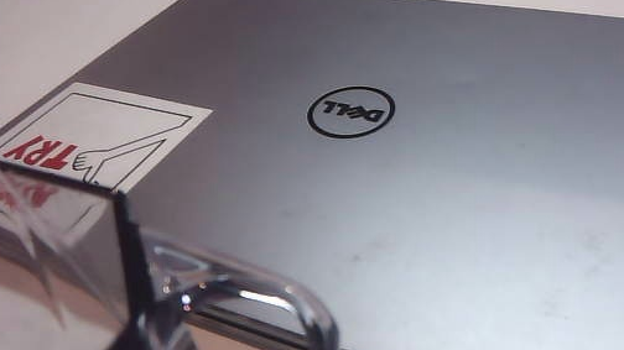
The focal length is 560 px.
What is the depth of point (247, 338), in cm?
19.3
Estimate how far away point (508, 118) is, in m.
0.241
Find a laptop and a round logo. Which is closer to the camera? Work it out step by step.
Laptop: at (509, 191), depth ≈ 21.0 cm
Round logo: at (349, 111), depth ≈ 25.6 cm
Comparison: 21.0 < 25.6
Closer: laptop
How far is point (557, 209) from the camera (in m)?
0.202
